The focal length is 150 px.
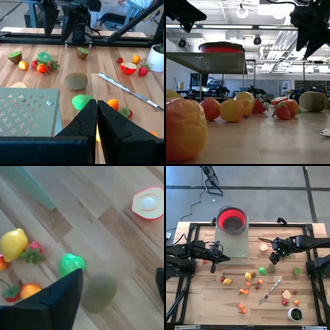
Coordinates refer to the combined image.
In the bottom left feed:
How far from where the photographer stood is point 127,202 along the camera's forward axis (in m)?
0.265

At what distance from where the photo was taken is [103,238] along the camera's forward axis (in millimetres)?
271

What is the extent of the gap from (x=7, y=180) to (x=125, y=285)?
32.2 cm

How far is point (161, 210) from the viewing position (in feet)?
0.704

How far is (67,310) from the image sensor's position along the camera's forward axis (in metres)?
0.077

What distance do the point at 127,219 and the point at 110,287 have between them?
4.94 inches

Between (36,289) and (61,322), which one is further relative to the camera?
(36,289)

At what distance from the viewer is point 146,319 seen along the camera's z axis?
23.7cm

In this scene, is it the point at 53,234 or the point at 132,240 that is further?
the point at 53,234

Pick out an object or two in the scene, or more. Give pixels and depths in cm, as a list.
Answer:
- kiwi (99, 291): 22.5 cm
- green fruit (70, 265): 26.3 cm

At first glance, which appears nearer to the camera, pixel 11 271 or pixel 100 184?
pixel 100 184

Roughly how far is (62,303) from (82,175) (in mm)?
280

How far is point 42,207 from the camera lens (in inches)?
12.25

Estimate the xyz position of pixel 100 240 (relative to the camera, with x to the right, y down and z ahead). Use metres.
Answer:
(0.035, -0.014, 0.273)

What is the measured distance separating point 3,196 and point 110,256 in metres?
0.256

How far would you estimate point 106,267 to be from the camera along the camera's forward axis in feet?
0.870

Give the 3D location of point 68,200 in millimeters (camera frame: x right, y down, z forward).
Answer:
(-26, -92, 297)

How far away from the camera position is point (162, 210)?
0.214m
